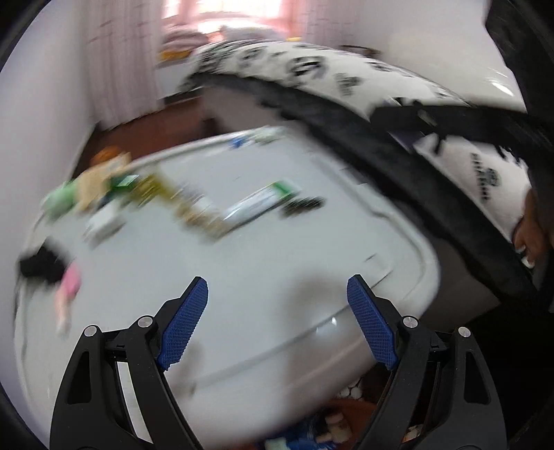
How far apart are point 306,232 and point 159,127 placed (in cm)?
157.2

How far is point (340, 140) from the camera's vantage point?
0.369m

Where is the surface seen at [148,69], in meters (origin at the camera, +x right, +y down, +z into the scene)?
(-1.077, -1.282, 1.145)

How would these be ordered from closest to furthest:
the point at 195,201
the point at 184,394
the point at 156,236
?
the point at 184,394, the point at 156,236, the point at 195,201

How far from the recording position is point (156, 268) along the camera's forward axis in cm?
21.6

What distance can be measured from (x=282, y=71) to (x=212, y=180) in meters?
0.341

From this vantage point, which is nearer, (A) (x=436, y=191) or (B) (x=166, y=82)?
(A) (x=436, y=191)

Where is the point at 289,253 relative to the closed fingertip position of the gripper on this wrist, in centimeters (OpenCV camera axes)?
(1.2, -0.2, 11.4)

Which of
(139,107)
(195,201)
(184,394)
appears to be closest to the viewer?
(184,394)

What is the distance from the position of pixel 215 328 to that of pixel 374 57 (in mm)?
3052

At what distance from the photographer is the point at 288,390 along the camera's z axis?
0.145m

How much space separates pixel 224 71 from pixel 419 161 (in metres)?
0.703

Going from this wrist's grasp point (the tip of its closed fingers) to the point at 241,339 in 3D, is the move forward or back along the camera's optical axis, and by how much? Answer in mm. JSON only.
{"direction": "forward", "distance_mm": 45}

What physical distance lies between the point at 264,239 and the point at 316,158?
202 mm

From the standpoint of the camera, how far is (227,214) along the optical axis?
25.8 centimetres

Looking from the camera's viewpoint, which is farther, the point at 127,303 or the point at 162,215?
the point at 162,215

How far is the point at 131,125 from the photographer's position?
1.359 meters

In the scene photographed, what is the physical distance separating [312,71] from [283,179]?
0.273m

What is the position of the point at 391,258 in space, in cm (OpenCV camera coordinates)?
(14.5, 4.3, 24.5)

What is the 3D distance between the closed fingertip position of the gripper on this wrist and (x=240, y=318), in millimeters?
89

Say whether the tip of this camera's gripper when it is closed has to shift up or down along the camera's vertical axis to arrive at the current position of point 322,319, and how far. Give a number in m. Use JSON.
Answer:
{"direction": "down", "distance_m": 0.059}

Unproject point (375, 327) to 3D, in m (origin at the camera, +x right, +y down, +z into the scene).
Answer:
(0.044, 0.046, 0.081)

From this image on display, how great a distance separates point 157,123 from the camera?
1362mm

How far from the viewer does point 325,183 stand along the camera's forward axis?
33.5 centimetres

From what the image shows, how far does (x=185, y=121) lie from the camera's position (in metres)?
1.368

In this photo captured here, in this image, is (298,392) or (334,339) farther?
(334,339)

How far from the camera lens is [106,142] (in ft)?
3.853
